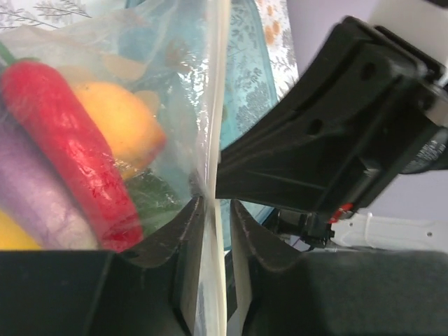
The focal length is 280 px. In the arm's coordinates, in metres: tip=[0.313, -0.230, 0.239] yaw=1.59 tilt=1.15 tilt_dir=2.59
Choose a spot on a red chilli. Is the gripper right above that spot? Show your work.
Red chilli: pixel (70, 161)
Going straight down, the gripper lands at: (209, 203)
Gap right in the image ≈ -0.055 m
Gap up in the image ≈ 0.023 m
Image right, in the arm's axes = (cos(yaw), sin(yaw)) = (cos(1.59), sin(1.59)) = (-0.019, 1.000)
Image up, in the arm's axes = (-sin(yaw), cos(yaw)) = (-1.000, -0.019)
Move = gap right × image right + gap up × image up = -0.055 × (-0.019, 1.000) + 0.023 × (-1.000, -0.019) = (-0.022, -0.055) m
New position = tip + move = (0.313, -0.230) + (-0.022, -0.055) = (0.291, -0.285) m
Distance to move = √((-0.022)² + (-0.055)²) = 0.059 m
Lined up (within 0.02 m)? 0.059 ≥ 0.02, so no
